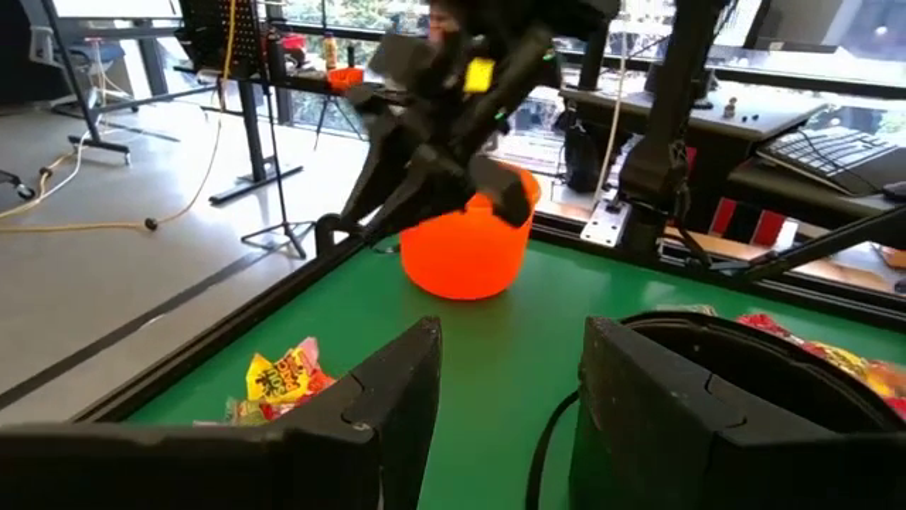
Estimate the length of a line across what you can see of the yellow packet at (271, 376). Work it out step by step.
Physical span ≈ 5.1 cm
Opposite edges: (247, 376), (307, 376)
Span in the image = 307 − 247 = 60 px
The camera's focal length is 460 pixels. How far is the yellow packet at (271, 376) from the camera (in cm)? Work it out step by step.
Depth = focal length × physical span ÷ span in the image = 460 × 5.1 ÷ 60 = 39.1 cm
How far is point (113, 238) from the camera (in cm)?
220.3
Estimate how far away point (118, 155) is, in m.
3.106
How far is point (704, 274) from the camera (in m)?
0.625
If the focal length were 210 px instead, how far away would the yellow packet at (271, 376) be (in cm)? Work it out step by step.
Depth = focal length × physical span ÷ span in the image = 210 × 5.1 ÷ 60 = 17.9 cm
